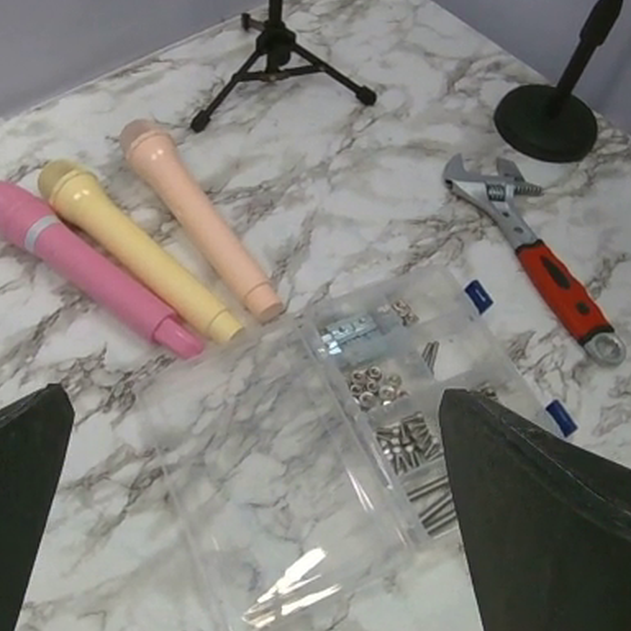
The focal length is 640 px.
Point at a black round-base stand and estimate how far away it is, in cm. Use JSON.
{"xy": [561, 135], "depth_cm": 67.3}
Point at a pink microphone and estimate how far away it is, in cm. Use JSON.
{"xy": [13, 212], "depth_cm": 53.4}
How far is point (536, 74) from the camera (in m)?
0.748
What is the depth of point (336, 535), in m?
0.454
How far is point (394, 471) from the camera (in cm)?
47.6
